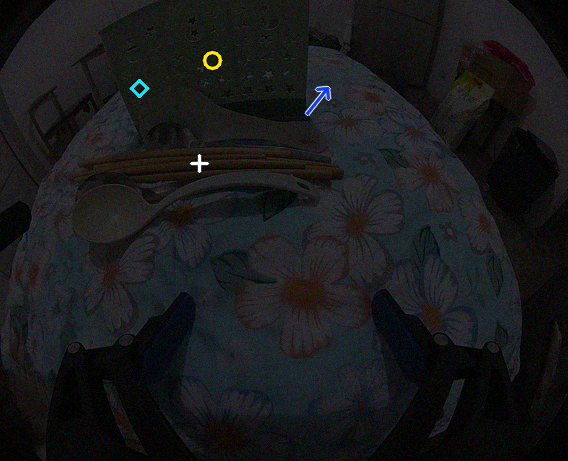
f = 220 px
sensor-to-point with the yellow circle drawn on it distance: 13.1 cm
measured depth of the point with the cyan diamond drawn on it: 13.7 cm
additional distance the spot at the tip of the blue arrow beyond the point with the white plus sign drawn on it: 6.9 cm
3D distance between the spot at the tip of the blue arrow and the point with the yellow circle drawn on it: 14.2 cm
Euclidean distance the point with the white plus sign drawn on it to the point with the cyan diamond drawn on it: 11.1 cm
